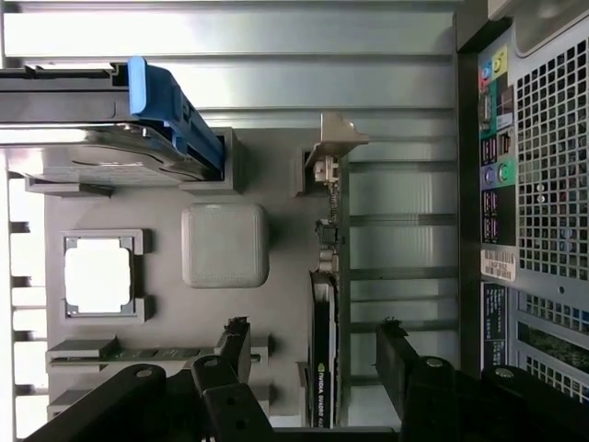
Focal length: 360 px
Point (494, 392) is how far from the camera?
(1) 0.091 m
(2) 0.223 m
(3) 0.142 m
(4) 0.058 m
(1) 0.091 m
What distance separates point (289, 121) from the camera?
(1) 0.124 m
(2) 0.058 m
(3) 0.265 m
(3) 0.265 m
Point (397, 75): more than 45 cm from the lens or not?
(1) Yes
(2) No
(2) No
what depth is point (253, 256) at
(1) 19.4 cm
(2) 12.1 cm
(2) 12.1 cm
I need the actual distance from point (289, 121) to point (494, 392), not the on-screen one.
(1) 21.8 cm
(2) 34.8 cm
(1) 21.8 cm
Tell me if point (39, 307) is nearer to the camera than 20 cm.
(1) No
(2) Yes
(1) No
